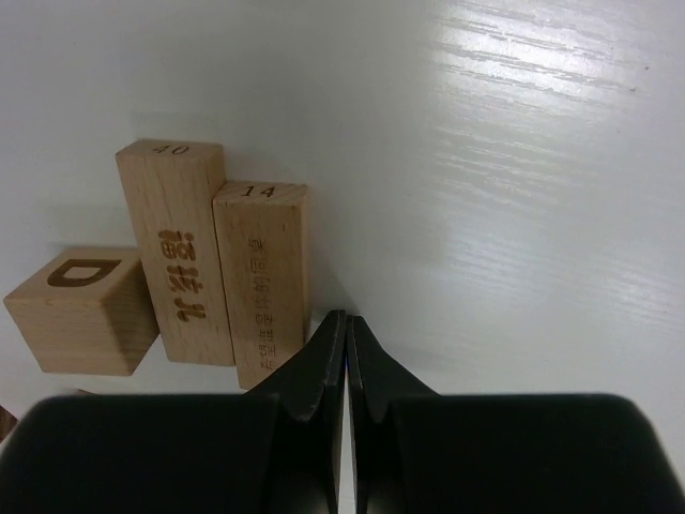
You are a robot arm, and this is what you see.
1. Find the depth of the surface at (585, 334).
A: 14.5 cm B: 6.7 cm
A
2. How far back from the lens is the surface at (427, 259)?
A: 19.6 cm B: 6.2 cm C: 9.1 cm D: 13.3 cm
D
3. Is the surface at (412, 314) out past 20 cm from the camera?
A: No B: Yes
A
4. Calculate the distance from the surface at (609, 199) to the surface at (427, 259).
A: 5.5 cm B: 8.4 cm
A
5. Tell me if the surface at (609, 199) is beyond 29 cm from the camera.
A: No B: Yes
A
